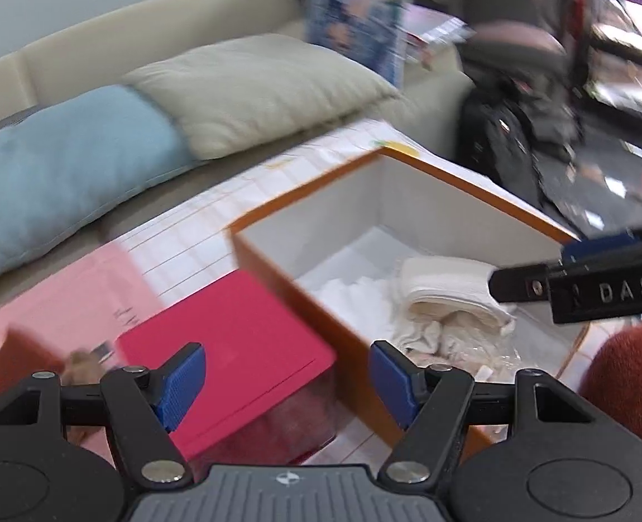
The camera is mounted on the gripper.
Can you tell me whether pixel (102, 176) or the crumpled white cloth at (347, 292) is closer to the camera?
crumpled white cloth at (347, 292)
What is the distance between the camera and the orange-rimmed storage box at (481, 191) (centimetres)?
38.8
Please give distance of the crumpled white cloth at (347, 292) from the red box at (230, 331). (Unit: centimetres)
17.4
